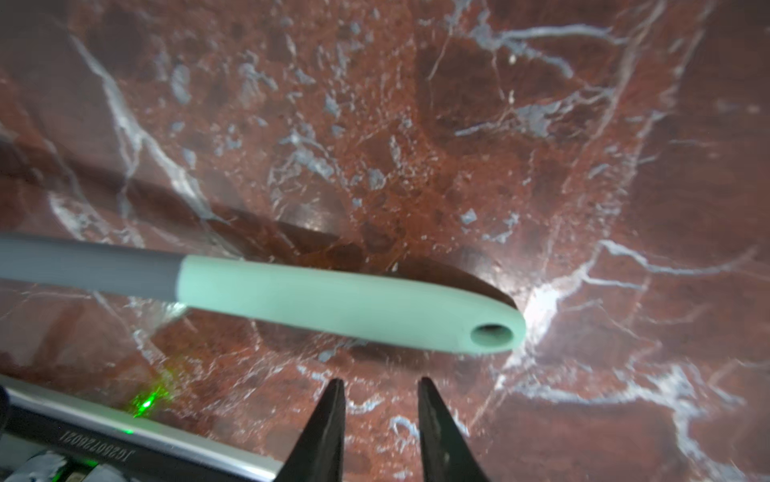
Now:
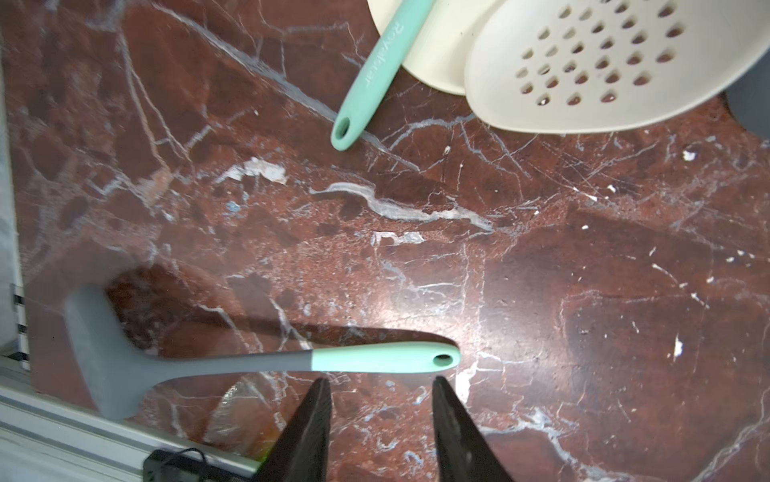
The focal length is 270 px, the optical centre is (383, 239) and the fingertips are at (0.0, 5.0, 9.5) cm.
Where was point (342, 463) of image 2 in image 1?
[272, 425]
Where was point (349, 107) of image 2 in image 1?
out of view
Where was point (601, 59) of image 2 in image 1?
out of view
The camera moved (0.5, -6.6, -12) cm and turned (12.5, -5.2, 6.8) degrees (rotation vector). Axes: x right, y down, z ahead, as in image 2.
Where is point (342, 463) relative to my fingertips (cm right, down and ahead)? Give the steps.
Match in image 1: (272, 425)
Lens distortion: small, but non-square pixels can throw off triangulation
Depth ≈ 22.5 cm
Right of the camera ≈ -3.4 cm
Down from the camera ≈ 17.4 cm
Offset = (right, down, depth) - fingertips = (-3.4, 17.4, 22.5) - (0.0, 5.0, 9.5) = (-3.4, 12.4, 13.0) cm
Would the fingertips close on that exact spot? no
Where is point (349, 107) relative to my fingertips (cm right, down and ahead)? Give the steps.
Match in image 1: out of view, so can't triangulate
Depth ≈ 16.3 cm
Right of the camera ≈ -2.0 cm
Down from the camera ≈ -7.5 cm
Offset = (right, down, depth) - fingertips = (-2.0, -7.5, 16.3) - (0.0, 5.0, 9.5) = (-2.0, -12.5, 6.8) cm
Would the fingertips close on that exact spot? no
